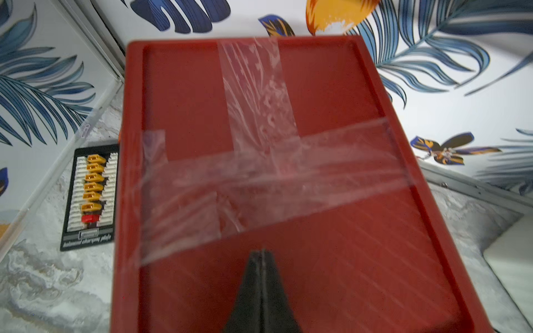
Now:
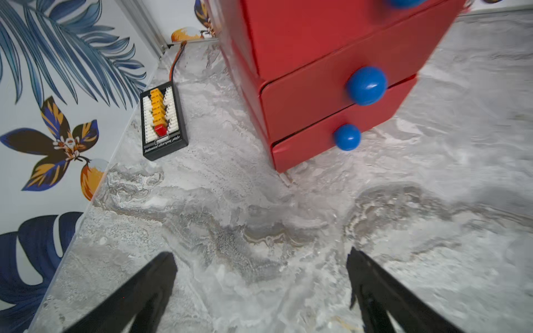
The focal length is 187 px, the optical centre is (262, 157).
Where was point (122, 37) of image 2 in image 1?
[64, 57]
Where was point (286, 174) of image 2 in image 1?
hidden
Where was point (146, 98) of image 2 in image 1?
[81, 159]
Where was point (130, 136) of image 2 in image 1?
[51, 201]
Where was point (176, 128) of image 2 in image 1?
[110, 222]
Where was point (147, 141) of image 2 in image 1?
[70, 228]
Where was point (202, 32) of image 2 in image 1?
hidden
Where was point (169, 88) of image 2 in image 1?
[114, 155]
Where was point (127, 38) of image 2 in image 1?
[73, 57]
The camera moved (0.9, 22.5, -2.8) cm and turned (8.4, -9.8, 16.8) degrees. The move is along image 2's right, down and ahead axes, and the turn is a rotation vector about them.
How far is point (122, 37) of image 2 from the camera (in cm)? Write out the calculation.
Match in image 1: (64, 57)
Lens distortion: small, but non-square pixels can throw off triangulation
Depth ≈ 39.3 cm
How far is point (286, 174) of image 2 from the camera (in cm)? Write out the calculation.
Match in image 1: hidden, so can't triangulate
Depth ≈ 26.2 cm
